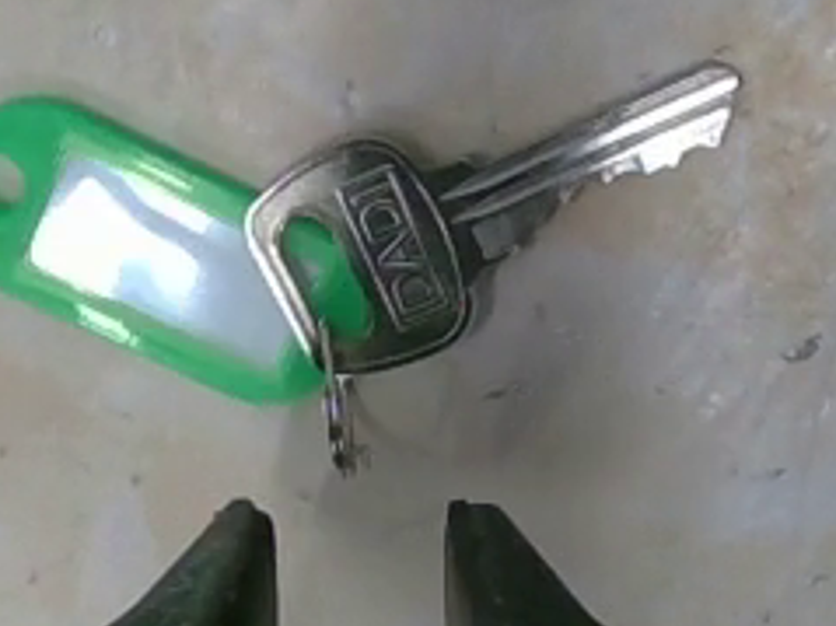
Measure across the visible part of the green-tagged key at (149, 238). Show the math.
Real size ≈ 2.3 cm
Opposite edges: (103, 335), (188, 158)
Size in pixels = sqrt((188 - 103)^2 + (335 - 158)^2) = 196 px
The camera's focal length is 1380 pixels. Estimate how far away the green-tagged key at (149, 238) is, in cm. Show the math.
Depth = focal length * real size / size in pixels = 1380 * 2.3 / 196 = 16.2 cm
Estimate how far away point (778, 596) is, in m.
0.160
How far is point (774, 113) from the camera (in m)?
0.140
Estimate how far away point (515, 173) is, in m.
0.144
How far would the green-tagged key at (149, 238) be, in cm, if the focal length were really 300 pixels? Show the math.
Depth = focal length * real size / size in pixels = 300 * 2.3 / 196 = 3.5 cm
